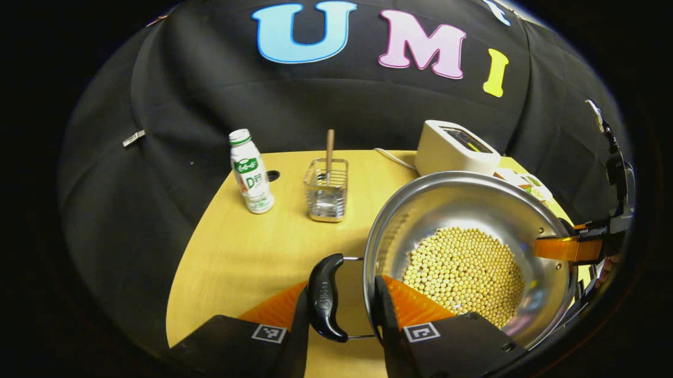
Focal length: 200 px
The z-distance from the camera to the steel pot at [466, 209] is 22.8 centimeters.
Measured point to point, point [347, 102] and the wooden-handled utensil at [330, 150] are 34.3 centimeters apart.
From the viewpoint of this photo, point [278, 101] is 57.8 centimeters away.
